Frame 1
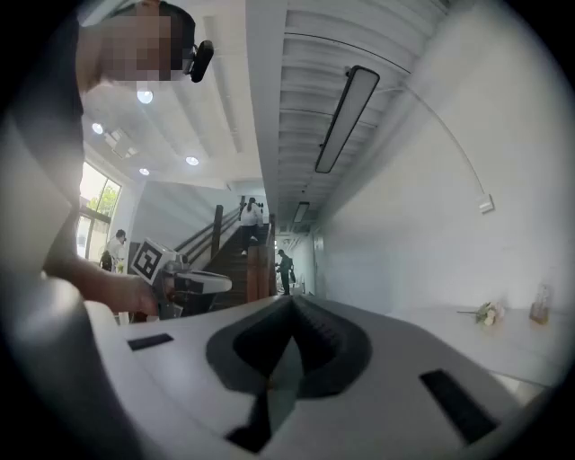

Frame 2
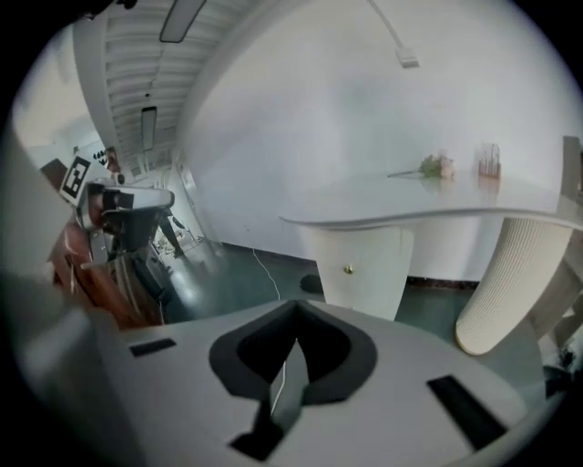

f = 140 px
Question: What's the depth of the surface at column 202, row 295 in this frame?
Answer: About 1.34 m

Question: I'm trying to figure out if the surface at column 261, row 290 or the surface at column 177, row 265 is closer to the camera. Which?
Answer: The surface at column 261, row 290

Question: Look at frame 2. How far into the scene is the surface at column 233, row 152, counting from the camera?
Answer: About 1.24 m

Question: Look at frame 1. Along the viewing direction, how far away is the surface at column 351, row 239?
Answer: About 2.06 m

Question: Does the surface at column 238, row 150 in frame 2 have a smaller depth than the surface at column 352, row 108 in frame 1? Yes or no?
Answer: No

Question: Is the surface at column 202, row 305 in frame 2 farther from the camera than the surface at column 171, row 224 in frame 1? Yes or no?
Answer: No

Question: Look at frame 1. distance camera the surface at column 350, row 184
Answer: About 2.05 m

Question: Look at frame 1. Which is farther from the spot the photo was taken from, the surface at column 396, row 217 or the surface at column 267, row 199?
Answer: The surface at column 267, row 199

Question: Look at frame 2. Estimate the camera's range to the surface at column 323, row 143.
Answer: About 0.75 m

